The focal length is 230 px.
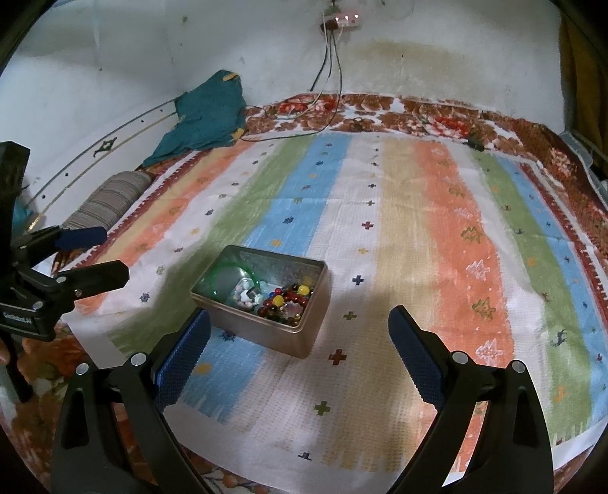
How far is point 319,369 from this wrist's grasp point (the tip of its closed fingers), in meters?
0.13

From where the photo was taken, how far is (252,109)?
98.9 centimetres

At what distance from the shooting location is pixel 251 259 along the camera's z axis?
303mm

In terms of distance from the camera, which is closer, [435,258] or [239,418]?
[239,418]

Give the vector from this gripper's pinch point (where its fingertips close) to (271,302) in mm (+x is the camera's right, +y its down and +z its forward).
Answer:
(-41, 31, 157)

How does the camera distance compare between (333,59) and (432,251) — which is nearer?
(432,251)

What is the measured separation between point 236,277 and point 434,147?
64.9cm

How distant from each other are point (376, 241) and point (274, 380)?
0.809 ft

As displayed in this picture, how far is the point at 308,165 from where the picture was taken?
0.57m

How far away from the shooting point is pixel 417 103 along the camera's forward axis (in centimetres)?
73.2

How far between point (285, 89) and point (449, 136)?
76.6cm

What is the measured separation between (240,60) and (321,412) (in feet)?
4.37

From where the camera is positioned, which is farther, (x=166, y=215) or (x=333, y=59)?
(x=333, y=59)

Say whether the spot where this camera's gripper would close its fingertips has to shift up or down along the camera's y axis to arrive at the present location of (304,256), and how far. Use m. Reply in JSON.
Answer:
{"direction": "up", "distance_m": 0.024}

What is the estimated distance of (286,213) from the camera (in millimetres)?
437

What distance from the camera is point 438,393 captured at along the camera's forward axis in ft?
0.19

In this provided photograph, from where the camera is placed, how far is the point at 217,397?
207 millimetres

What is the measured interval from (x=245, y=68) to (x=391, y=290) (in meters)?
1.20

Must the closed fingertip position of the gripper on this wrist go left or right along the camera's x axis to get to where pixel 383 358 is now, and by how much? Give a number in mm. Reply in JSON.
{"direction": "right", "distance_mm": 84}

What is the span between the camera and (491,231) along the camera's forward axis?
325 millimetres

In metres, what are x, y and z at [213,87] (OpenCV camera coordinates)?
(-0.464, -0.831, 0.930)

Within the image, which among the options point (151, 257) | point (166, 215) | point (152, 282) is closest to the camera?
point (152, 282)

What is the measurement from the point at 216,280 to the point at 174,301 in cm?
9.9

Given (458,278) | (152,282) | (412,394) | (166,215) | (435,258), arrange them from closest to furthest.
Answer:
1. (412,394)
2. (458,278)
3. (435,258)
4. (152,282)
5. (166,215)

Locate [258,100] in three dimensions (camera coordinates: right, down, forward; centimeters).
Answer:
(-23.2, -75.5, 100.7)

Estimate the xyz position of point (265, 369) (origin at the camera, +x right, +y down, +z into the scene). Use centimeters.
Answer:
(-4.2, 13.3, 23.1)

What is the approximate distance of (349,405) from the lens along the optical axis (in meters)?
0.19
